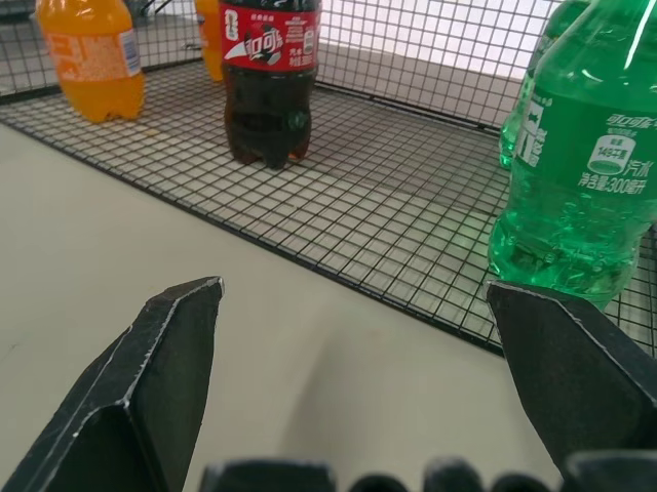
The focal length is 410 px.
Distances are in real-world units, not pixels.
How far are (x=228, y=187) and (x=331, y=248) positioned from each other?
0.09 metres

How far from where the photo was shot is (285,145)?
282mm

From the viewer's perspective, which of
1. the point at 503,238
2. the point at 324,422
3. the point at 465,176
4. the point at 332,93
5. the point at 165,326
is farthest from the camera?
the point at 332,93

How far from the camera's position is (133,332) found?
69 mm

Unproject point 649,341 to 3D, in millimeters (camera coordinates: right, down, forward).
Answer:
(147, 43, 181)

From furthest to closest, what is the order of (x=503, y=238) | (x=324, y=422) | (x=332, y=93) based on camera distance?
(x=332, y=93) → (x=503, y=238) → (x=324, y=422)

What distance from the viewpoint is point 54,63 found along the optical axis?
0.30 m

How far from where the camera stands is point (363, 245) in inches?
8.75

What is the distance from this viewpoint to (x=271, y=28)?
9.23 inches

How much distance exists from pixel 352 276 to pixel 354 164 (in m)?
0.13

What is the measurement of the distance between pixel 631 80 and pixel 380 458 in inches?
5.88

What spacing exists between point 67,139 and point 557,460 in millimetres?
343

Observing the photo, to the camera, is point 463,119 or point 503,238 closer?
point 503,238

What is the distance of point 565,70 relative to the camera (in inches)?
5.73

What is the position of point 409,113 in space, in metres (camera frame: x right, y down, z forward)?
(0.086, -0.134, 0.406)

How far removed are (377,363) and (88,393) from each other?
118 mm

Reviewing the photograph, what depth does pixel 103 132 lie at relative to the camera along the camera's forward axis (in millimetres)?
312

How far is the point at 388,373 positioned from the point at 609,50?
13.9 centimetres

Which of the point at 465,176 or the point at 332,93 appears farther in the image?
the point at 332,93

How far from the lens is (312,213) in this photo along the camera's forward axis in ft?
0.80

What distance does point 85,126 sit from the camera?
318mm

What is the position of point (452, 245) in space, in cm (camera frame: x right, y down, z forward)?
(7.3, 0.0, 23.1)

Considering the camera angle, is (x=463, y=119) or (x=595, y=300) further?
(x=463, y=119)
